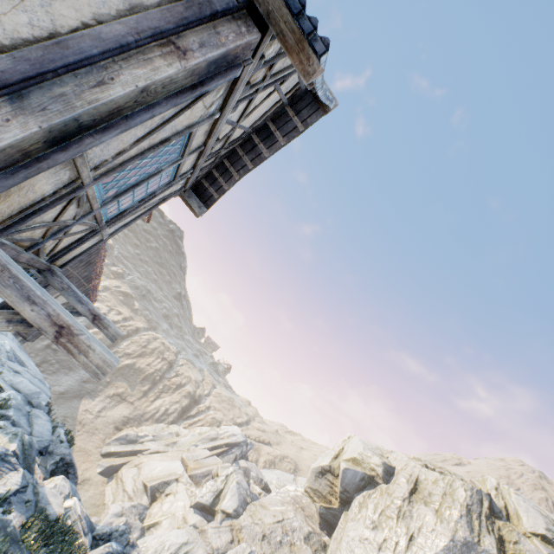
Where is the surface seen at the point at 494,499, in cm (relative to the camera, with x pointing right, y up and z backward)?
(1768, -1811, -2250)

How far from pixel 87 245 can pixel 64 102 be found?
3.52m

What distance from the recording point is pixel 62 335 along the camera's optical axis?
220cm

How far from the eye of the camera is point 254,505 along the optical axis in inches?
1073

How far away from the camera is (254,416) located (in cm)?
6669

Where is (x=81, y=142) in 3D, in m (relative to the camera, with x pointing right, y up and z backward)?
(-1.50, 1.04, -2.13)

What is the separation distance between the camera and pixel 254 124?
17.7 ft

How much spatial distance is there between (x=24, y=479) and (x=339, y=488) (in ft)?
94.4

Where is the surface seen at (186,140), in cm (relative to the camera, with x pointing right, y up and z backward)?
(-121, 182, -371)

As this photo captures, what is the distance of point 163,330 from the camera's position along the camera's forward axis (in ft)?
216

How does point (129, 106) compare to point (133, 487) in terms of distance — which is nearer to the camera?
point (129, 106)

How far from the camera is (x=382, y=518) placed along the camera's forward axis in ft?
74.1

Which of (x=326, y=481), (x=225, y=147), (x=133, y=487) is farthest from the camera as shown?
(x=326, y=481)

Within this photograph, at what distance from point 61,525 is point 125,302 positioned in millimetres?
58128

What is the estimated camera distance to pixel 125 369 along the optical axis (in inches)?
1656

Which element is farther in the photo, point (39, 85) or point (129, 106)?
point (129, 106)

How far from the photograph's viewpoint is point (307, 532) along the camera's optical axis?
2488cm

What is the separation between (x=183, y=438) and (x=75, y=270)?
3082cm

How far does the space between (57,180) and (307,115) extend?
5.02m

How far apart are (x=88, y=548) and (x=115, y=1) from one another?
9.61 meters

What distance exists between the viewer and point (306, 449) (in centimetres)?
6631

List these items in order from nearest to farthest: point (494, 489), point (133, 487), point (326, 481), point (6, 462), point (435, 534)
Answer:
point (6, 462)
point (435, 534)
point (494, 489)
point (133, 487)
point (326, 481)

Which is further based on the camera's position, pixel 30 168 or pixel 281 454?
pixel 281 454
